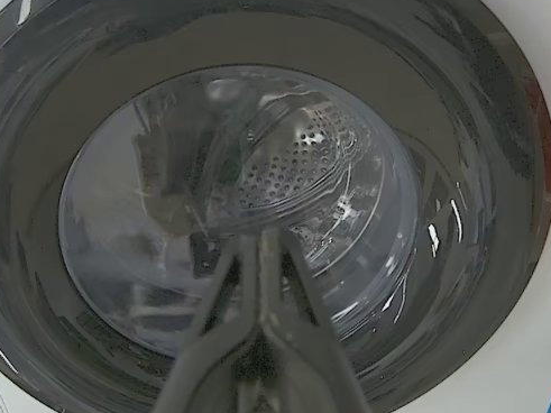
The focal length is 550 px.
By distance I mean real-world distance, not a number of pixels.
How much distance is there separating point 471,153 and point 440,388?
299 millimetres

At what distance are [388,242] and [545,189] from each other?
134mm

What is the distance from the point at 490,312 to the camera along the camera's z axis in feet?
1.666

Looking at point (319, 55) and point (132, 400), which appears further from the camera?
point (132, 400)

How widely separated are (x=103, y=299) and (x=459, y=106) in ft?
1.108

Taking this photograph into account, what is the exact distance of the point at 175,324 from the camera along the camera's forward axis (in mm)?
532

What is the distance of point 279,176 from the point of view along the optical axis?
472mm

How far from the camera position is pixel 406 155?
0.432 m

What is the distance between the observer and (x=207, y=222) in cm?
49.1

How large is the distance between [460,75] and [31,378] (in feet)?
1.412

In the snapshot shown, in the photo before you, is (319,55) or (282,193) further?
(282,193)

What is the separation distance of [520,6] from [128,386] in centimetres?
45.3

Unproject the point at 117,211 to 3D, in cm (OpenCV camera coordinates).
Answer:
(-13.2, 0.4, 45.7)

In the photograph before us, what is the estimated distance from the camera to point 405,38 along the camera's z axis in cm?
35.6

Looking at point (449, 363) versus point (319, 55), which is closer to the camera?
point (319, 55)

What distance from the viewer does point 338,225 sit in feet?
1.640

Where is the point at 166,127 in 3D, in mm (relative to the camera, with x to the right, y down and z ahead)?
(-86, -62, 427)

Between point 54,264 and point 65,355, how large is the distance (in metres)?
0.090

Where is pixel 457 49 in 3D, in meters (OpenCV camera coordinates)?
(0.122, -0.104, 0.362)

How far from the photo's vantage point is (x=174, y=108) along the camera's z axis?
41.8 centimetres

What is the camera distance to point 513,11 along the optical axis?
36.9 centimetres
